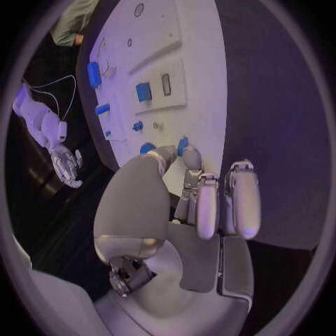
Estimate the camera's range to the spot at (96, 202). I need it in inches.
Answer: 29.6 in
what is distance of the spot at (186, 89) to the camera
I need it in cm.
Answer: 10.9 cm
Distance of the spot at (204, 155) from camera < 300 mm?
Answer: yep
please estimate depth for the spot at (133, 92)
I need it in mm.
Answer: 153 mm
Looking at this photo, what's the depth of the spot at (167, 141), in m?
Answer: 0.172 m
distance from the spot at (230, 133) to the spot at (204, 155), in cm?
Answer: 5.0 cm
